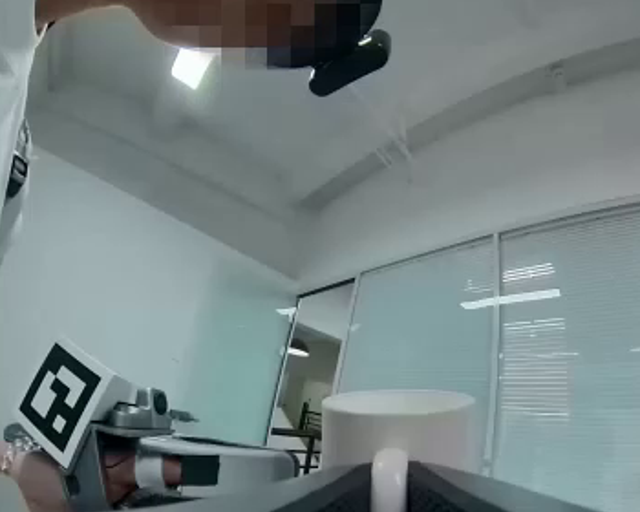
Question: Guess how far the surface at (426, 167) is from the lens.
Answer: Close to 2438 mm.

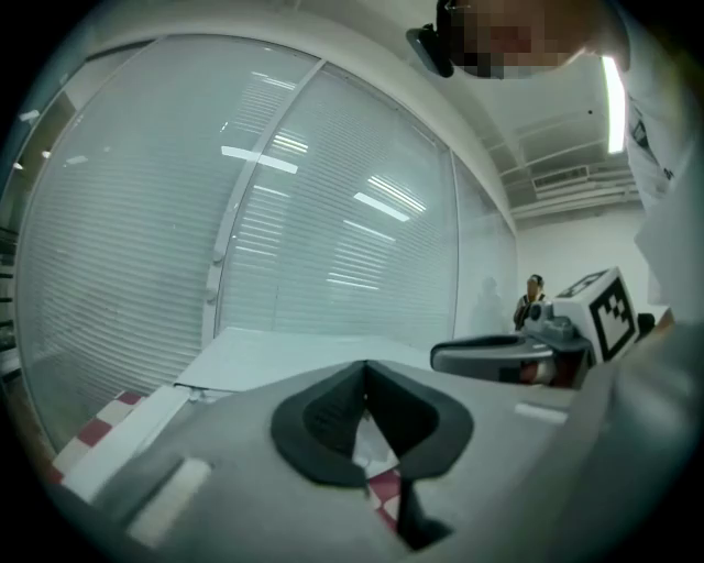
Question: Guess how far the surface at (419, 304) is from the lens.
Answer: Close to 796 mm.

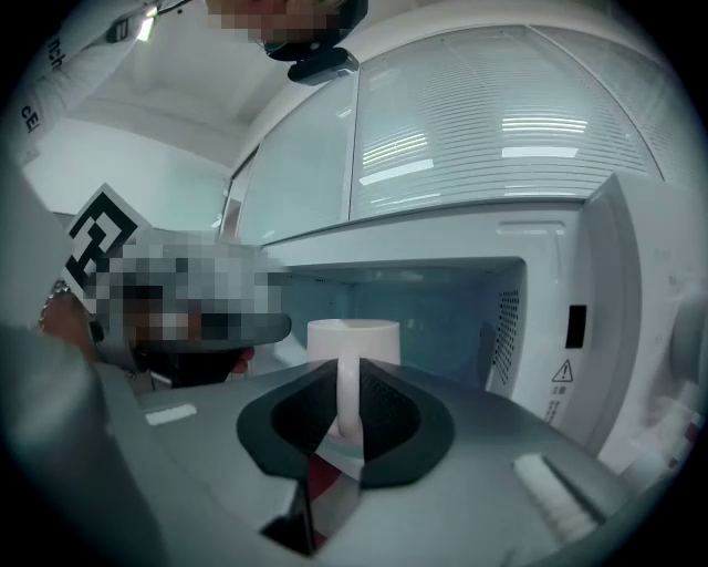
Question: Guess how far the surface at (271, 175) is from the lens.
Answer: Close to 1017 mm.

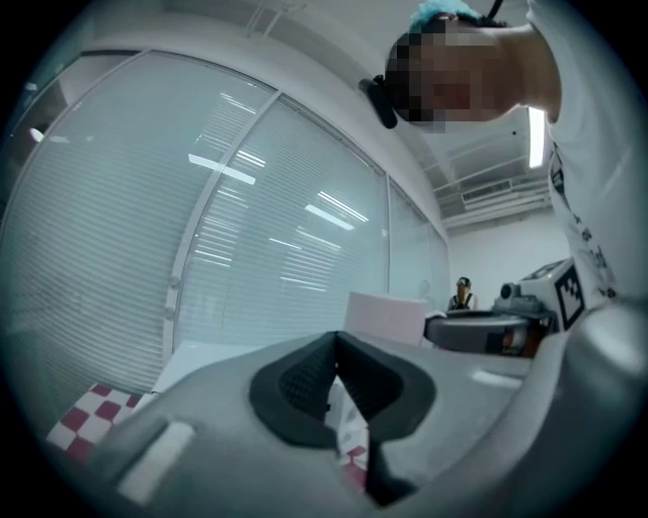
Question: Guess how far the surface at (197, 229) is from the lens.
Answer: Close to 453 mm.

